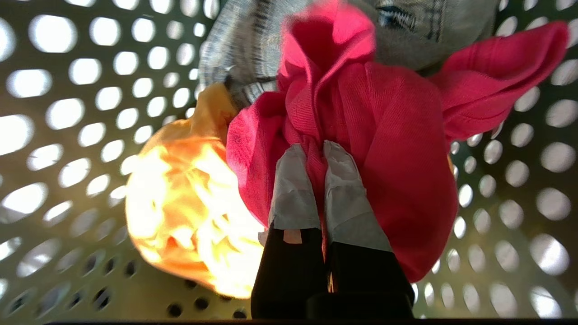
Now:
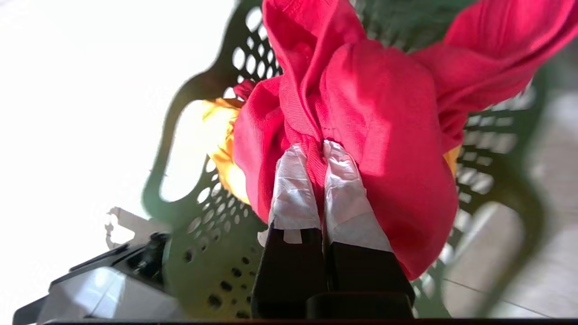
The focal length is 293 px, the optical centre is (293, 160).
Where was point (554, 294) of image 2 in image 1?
out of view
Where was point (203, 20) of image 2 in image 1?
out of view
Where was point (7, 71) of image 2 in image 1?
out of view
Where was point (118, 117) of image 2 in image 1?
out of view
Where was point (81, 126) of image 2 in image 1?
out of view
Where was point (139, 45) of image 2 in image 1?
out of view
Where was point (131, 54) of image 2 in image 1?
out of view
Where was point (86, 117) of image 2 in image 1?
out of view
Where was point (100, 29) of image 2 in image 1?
out of view
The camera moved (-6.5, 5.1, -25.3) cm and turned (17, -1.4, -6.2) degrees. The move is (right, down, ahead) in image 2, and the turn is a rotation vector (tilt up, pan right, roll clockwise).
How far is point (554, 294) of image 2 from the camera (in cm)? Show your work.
Match in image 1: out of view, so can't triangulate
Depth by eye: about 52.2 cm
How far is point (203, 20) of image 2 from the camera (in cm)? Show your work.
Match in image 1: out of view, so can't triangulate
Depth by eye: about 57.2 cm
